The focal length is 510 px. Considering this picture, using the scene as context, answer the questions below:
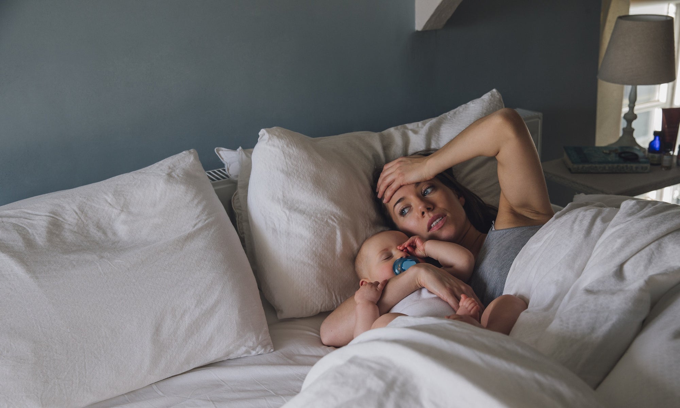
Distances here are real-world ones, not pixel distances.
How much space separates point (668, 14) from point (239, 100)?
2528 mm

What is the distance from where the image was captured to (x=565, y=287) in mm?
947

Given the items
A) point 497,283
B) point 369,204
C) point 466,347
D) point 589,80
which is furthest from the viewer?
point 589,80

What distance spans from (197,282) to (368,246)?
43cm

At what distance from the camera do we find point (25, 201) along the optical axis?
3.76ft

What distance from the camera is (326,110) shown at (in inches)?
68.5

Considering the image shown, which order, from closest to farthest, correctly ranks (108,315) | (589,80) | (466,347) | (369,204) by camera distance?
(466,347), (108,315), (369,204), (589,80)

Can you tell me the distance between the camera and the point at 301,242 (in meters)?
1.25

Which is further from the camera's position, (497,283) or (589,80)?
(589,80)

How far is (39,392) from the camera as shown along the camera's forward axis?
35.9 inches

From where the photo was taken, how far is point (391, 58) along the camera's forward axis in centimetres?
182

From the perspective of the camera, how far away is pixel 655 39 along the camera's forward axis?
1.96 m

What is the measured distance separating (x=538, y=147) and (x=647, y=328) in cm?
127

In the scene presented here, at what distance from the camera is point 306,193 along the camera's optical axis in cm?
128

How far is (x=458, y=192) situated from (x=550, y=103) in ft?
3.72

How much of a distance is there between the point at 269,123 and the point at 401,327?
3.54 feet

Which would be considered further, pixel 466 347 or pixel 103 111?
pixel 103 111

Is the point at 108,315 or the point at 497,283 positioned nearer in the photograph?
the point at 108,315

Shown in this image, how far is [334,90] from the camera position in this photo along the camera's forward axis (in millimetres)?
1735

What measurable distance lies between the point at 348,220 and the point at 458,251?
28 centimetres

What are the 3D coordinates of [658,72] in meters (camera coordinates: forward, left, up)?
(2.00, -1.25, 0.51)

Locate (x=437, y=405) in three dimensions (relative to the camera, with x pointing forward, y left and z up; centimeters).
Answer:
(59, -11, -23)

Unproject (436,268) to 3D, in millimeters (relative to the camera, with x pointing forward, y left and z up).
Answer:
(1143, -215, -143)
